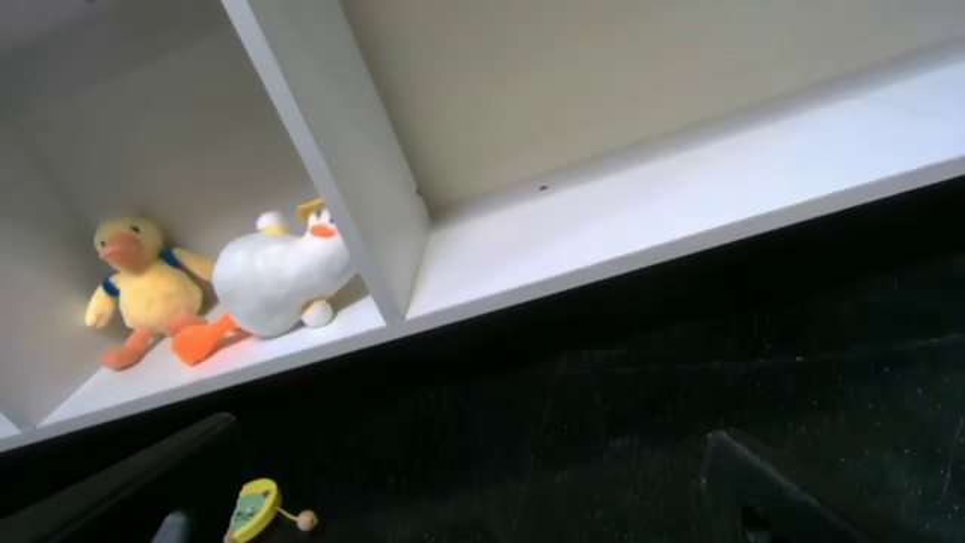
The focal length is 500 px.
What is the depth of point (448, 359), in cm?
42.1
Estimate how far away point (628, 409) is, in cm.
31.0
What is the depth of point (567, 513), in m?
0.266
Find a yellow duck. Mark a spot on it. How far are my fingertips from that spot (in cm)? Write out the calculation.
Where the fingertips would meet: at (481, 428), depth ~ 9.9 cm
Yellow duck: at (156, 293), depth ~ 42.5 cm
Ahead = object depth - fingertip depth = 42.5 - 9.9 = 32.6 cm
Right of the fingertips ~ -28.1 cm
Down from the fingertips ~ -1.6 cm
Straight-line distance = sqrt(ahead**2 + right**2 + down**2) = sqrt(32.6**2 + (-28.1)**2 + (-1.6)**2) = 43.1 cm
